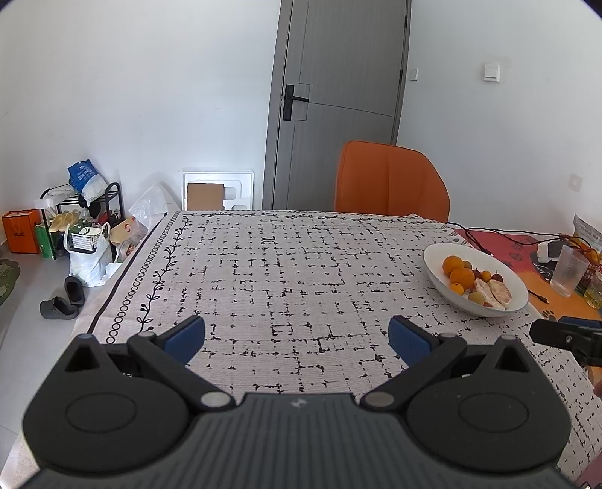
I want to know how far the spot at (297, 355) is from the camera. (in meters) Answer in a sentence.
The spot at (297, 355) has a depth from the camera of 0.28 meters.
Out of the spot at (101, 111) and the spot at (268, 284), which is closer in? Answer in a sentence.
Looking at the spot at (101, 111) and the spot at (268, 284), the camera sits closer to the spot at (268, 284).
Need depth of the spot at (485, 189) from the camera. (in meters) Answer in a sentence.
Seen from the camera, the spot at (485, 189) lies at a depth of 1.02 meters.
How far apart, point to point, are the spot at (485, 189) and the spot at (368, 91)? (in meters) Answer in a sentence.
From the spot at (485, 189) to the spot at (368, 91) it is 1.03 meters.
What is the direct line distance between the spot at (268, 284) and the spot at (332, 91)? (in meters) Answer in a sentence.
In the real scene, the spot at (268, 284) and the spot at (332, 91) are separated by 1.61 meters, point to point.
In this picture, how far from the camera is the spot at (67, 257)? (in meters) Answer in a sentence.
Along the camera's viewing axis, the spot at (67, 257) is 1.55 meters out.
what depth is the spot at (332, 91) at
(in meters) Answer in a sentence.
The camera sees the spot at (332, 91) at a depth of 1.56 meters.
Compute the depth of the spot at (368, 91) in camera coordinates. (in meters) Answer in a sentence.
Measured from the camera, the spot at (368, 91) is 1.59 meters away.
